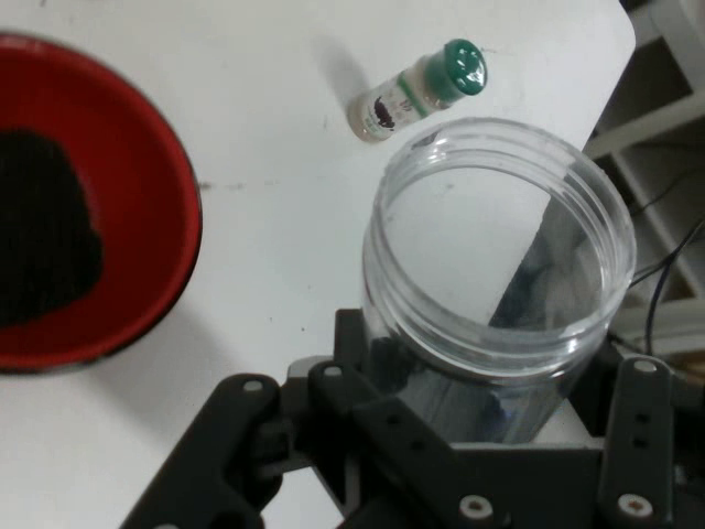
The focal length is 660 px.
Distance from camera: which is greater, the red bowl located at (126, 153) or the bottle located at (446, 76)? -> the bottle
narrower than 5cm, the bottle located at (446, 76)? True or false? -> true
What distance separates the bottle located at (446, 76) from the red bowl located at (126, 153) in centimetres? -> approximately 19.7cm
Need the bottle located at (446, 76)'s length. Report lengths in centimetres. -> approximately 10.6cm
